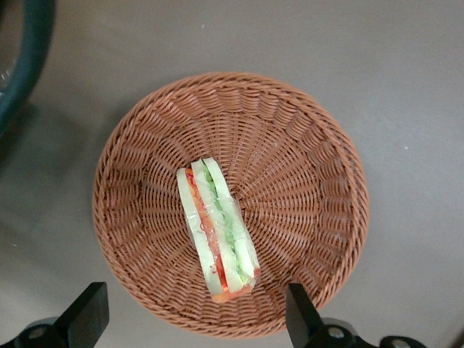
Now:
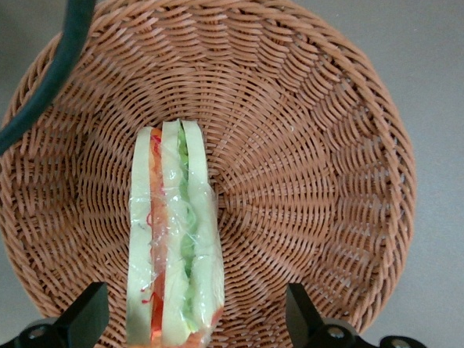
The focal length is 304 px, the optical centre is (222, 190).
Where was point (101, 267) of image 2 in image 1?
[171, 269]
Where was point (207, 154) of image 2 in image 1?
[224, 176]
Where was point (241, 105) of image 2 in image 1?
[238, 138]
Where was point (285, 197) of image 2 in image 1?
[283, 190]
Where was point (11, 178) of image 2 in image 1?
[105, 224]
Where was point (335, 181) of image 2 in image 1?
[314, 171]
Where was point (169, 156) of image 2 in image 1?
[202, 185]
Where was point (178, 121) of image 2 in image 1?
[200, 160]
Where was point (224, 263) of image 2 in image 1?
[254, 244]
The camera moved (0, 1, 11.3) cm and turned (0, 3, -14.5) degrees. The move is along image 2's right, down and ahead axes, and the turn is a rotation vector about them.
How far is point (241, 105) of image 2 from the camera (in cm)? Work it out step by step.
Same point in image 1: (238, 138)
Lens distortion: small
Without the rotation = (238, 138) rotated by (0, -3, 14.5) degrees = (235, 142)
Disparity in y = 142 − 105 = 37 px
Pixels from centre = 142 − 190 = -48 px
Depth = (focal length × move down − pixels from centre × move ahead) / disparity = (304 × 1 − (-48) × 11.3) / 37 = (304 − (-542.4)) / 37 = 846.4 / 37 = 22.9 cm
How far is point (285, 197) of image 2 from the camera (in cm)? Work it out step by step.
Same point in image 1: (283, 190)
Lens distortion: small
Without the rotation = (283, 190) rotated by (0, -3, 14.5) degrees = (265, 203)
Disparity in x = 265 − 285 = -20 px
Pixels from centre = 265 − 222 = 43 px
Depth = (focal length × move right − pixels from centre × move ahead) / disparity = (304 × 0 − 43 × 11.3) / (-20) = (0 − 485.9) / (-20) = -485.9 / (-20) = 24.3 cm
